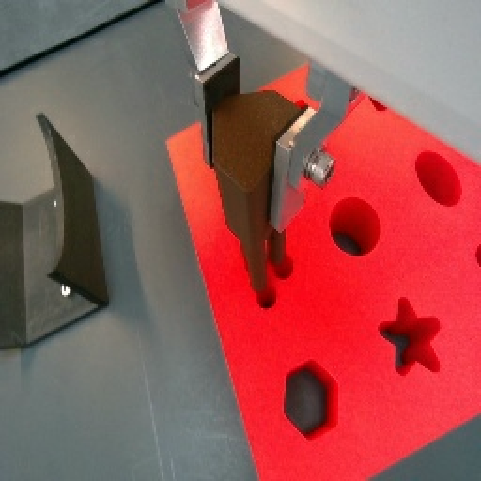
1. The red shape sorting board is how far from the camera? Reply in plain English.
The distance between the lens and the red shape sorting board is 19.3 centimetres.
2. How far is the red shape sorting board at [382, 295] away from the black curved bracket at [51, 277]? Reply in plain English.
The red shape sorting board at [382, 295] and the black curved bracket at [51, 277] are 22.9 centimetres apart.
